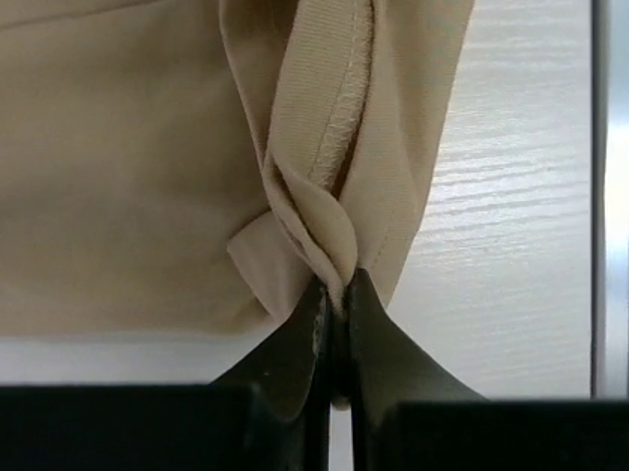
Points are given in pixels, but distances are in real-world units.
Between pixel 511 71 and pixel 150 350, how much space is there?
14.6cm

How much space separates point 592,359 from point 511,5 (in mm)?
123

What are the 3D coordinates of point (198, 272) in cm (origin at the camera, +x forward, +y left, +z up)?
(18.3, 3.5, -1.1)

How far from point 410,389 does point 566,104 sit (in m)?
0.133

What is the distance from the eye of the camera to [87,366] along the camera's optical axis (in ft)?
0.659

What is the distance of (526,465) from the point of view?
3.2cm

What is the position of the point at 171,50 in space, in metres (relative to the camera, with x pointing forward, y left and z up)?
(0.165, 0.040, 0.052)

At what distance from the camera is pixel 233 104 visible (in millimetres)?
166

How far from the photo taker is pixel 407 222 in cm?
16.0

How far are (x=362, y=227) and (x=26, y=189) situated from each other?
100 millimetres

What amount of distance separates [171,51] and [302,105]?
0.166ft

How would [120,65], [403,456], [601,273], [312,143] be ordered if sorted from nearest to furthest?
1. [403,456]
2. [312,143]
3. [120,65]
4. [601,273]

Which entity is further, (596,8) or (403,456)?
(596,8)

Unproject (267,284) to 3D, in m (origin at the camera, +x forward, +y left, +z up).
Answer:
(0.169, 0.013, -0.014)

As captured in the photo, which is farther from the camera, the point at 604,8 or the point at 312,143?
the point at 604,8

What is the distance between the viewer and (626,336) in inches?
7.82

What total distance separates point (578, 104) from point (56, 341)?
0.603 feet

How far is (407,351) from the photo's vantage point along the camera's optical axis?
0.095 metres

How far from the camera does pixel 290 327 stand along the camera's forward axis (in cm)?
10.7

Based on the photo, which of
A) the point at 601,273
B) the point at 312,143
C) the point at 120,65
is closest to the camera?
the point at 312,143

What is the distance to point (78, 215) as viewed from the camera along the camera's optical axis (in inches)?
6.95

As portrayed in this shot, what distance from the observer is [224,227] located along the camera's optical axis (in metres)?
0.175

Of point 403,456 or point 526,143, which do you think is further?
point 526,143
